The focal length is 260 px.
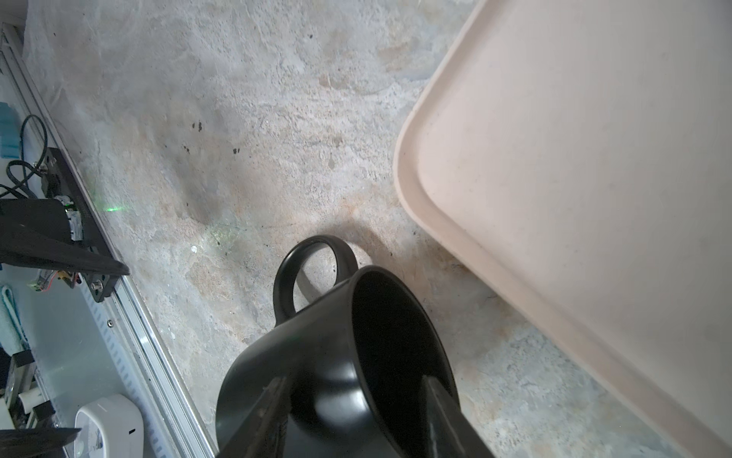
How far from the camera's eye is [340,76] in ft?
0.527

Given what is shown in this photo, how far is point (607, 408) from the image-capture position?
121 mm

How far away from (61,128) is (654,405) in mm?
628

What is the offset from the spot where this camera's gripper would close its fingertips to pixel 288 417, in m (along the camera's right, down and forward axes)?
(-0.024, 0.007, -0.004)

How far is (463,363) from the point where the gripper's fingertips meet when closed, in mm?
83

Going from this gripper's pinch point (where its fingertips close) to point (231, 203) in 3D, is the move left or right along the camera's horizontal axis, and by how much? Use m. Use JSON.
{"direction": "left", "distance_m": 0.107}

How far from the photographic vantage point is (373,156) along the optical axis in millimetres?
157

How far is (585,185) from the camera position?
0.113 meters

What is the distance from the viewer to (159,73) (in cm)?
24.4

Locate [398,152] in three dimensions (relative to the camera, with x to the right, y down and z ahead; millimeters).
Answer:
(25, -48, 145)

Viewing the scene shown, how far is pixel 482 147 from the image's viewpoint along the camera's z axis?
0.424 ft

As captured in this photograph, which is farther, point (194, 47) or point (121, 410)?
point (121, 410)

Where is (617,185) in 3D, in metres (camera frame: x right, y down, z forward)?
(0.112, -0.023, 0.109)

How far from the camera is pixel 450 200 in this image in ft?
0.458

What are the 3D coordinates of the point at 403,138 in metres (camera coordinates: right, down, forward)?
(0.027, -0.054, 0.143)

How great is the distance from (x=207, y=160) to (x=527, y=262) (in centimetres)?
25.1

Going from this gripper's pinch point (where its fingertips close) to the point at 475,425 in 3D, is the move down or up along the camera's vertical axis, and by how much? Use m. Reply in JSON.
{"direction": "down", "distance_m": 0.049}

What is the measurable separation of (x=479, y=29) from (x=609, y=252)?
113 millimetres

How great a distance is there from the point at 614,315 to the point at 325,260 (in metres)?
0.155

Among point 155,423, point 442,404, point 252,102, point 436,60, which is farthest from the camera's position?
point 155,423

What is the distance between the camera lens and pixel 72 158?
35.1cm

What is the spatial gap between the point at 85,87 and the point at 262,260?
0.330 metres

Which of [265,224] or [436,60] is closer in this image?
[436,60]

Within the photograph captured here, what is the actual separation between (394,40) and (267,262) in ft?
0.545

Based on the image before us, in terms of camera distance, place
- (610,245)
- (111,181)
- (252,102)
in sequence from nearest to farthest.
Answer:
(610,245) < (252,102) < (111,181)

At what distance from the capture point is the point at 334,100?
6.49 inches

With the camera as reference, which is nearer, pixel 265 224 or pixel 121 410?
pixel 265 224
